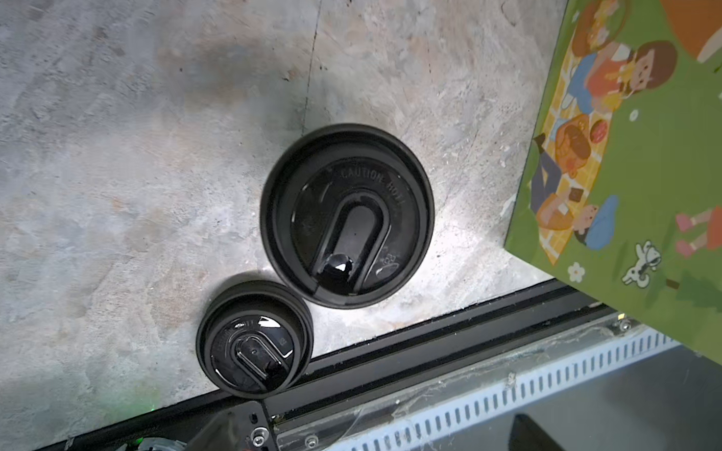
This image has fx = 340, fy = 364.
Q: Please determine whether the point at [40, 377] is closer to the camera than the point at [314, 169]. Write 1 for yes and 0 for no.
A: 0
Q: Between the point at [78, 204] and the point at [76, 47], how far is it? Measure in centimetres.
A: Around 9.7 centimetres, point to point.
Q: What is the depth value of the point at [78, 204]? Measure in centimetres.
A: Maybe 24.9 centimetres.
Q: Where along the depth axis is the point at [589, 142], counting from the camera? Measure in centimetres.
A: 24.5 centimetres or so.
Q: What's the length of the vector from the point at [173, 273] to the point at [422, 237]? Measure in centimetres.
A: Looks like 20.4 centimetres.
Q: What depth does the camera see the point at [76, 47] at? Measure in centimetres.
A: I'd estimate 22.9 centimetres.
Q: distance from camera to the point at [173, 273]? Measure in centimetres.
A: The point at [173, 273] sits about 27.1 centimetres away.
